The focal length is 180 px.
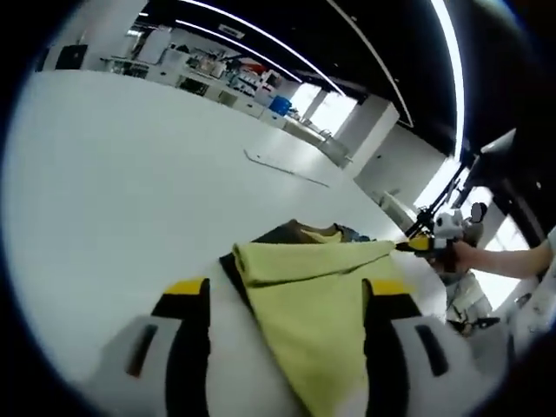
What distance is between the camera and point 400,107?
3553 mm

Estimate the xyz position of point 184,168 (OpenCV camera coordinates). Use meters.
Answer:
(-0.140, -0.050, 0.225)

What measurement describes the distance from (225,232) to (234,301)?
3.07 inches

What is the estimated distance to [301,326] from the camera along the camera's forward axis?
0.444 ft

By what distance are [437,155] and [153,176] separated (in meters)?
5.589

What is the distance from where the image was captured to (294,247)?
0.194 metres

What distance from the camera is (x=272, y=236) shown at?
0.212 m

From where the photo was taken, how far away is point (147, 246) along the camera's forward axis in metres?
0.118

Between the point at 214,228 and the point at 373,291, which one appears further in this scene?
the point at 214,228

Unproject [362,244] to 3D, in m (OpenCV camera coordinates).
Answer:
(0.138, 0.071, 0.304)

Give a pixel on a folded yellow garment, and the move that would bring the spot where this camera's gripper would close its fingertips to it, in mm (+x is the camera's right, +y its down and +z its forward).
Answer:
[313, 291], offset (32, 41, 53)

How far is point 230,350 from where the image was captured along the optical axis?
0.093 meters

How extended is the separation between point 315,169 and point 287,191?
1.036ft

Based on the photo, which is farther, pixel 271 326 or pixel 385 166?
pixel 385 166

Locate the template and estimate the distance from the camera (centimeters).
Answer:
[282,168], 44.9 centimeters

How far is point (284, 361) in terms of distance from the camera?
10.1cm

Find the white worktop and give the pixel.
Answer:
[122, 174]

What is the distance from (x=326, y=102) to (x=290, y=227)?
21.706ft

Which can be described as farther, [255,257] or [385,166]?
[385,166]

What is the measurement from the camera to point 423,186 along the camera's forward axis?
3816 mm
